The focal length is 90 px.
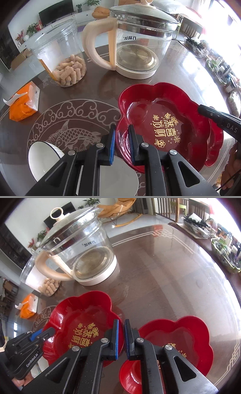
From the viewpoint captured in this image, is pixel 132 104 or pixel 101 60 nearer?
pixel 132 104

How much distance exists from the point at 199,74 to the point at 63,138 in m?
0.550

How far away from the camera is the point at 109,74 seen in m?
0.255

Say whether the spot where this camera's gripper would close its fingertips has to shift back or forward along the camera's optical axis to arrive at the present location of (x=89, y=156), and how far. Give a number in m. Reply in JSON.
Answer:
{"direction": "back", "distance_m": 0.069}

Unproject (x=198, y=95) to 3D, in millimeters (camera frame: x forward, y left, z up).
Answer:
(249, -272, 28)

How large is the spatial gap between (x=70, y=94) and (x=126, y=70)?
6.42 inches

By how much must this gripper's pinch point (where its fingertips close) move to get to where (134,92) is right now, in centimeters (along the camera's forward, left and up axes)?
(3.9, -2.3, 5.5)

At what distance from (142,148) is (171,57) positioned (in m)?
0.386

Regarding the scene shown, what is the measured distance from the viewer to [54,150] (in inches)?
4.48

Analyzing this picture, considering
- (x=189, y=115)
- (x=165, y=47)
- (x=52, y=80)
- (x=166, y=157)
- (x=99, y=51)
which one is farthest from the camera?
(x=99, y=51)

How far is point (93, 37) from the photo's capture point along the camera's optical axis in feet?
0.448

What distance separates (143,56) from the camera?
0.762 ft

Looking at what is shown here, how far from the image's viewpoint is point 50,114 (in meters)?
0.196

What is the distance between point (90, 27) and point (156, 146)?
0.775 ft

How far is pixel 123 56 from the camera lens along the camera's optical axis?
22.9cm

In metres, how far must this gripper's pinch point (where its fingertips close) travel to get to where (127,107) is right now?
0.046

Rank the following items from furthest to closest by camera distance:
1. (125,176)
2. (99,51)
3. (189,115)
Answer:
(99,51), (189,115), (125,176)

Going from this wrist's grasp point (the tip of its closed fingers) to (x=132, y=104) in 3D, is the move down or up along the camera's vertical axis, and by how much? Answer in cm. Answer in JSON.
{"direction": "up", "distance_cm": 3.4}

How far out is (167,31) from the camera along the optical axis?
0.126 m

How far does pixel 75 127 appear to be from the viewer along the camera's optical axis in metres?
0.191

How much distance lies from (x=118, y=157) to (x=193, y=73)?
415mm

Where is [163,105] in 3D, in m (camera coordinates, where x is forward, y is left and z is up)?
(0.181, -0.086, -0.004)

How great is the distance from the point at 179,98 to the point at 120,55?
0.600ft

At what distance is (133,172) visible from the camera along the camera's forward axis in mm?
113

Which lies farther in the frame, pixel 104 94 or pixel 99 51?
pixel 99 51

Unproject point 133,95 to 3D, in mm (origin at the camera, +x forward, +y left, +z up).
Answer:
(170, -21, 15)

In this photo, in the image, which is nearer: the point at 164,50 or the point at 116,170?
the point at 116,170
